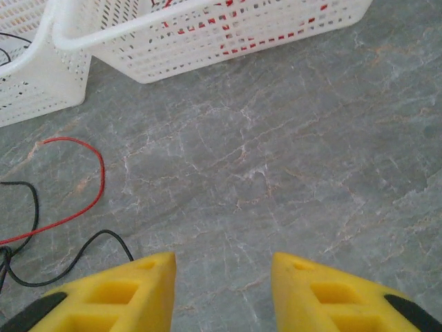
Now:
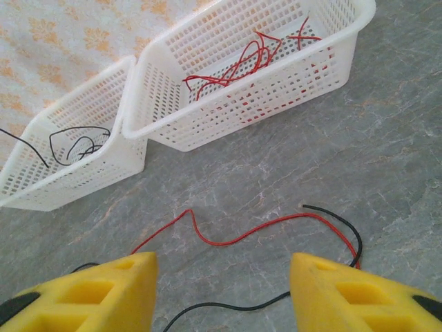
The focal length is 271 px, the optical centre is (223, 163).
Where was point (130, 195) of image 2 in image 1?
[63, 133]
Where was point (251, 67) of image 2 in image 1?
out of view
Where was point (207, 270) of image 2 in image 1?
[168, 236]
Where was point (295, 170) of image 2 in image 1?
[289, 122]
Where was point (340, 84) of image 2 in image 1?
[351, 21]
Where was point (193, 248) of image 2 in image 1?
[150, 208]
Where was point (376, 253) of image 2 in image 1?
[384, 230]
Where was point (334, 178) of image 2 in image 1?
[337, 137]
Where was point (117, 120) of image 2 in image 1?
[44, 20]
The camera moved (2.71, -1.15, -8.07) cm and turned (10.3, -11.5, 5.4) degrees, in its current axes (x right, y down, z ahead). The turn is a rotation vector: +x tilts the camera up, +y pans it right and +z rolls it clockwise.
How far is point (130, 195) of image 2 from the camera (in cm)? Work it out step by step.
Same point in image 1: (63, 133)
Lens distortion: small
With the camera's turn undone = (63, 133) rotated by (-10.3, 11.5, -5.4) degrees = (130, 194)
Disparity in y = 194 − 195 = -1 px, too small to triangulate
Depth ≈ 47.7 cm
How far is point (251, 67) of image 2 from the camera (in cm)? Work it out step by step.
Same point in image 1: out of view, so can't triangulate
Depth ≈ 48.6 cm
